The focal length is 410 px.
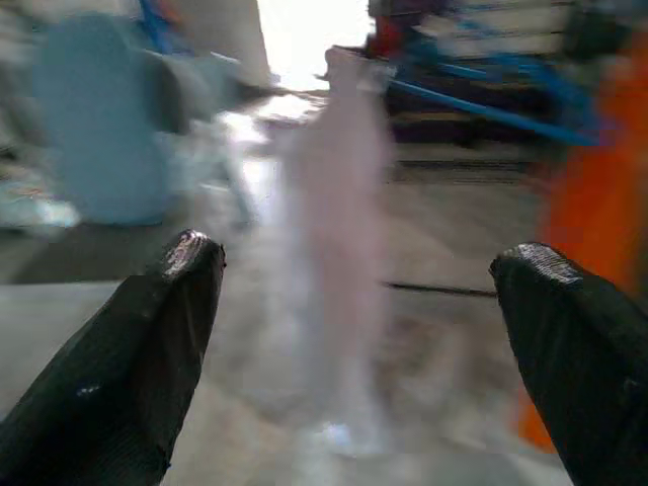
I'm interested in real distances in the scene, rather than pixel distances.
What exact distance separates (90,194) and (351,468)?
2.597ft

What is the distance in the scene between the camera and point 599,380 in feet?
0.210

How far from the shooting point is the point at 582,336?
0.067 metres

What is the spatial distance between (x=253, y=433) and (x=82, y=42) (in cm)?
87.2

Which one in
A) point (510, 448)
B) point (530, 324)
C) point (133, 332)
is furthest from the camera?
point (510, 448)

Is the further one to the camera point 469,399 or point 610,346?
point 469,399

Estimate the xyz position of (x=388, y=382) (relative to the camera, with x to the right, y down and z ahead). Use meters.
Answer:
(0.144, 0.327, 0.930)

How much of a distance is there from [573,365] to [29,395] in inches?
3.31

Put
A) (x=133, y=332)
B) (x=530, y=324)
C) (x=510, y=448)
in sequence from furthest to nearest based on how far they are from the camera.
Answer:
1. (x=510, y=448)
2. (x=530, y=324)
3. (x=133, y=332)

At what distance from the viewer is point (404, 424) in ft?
2.805

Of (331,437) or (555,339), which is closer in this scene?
(555,339)

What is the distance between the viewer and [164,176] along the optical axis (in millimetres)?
860

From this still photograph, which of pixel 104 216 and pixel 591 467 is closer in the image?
pixel 591 467

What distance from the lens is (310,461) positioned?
2.688ft

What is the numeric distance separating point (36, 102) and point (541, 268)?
3.442 ft

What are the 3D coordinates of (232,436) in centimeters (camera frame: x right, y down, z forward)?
(-19.5, 42.0, 86.4)

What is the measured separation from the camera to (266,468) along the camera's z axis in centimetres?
81.1

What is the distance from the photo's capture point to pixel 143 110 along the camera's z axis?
0.831 meters

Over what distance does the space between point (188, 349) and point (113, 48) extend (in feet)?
3.038

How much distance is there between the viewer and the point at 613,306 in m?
0.068

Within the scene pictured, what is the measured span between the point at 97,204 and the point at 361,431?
73.8 centimetres

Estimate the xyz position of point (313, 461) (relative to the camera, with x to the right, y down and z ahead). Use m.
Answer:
(-0.023, 0.447, 0.819)

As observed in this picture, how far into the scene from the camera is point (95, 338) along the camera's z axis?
2.35 inches
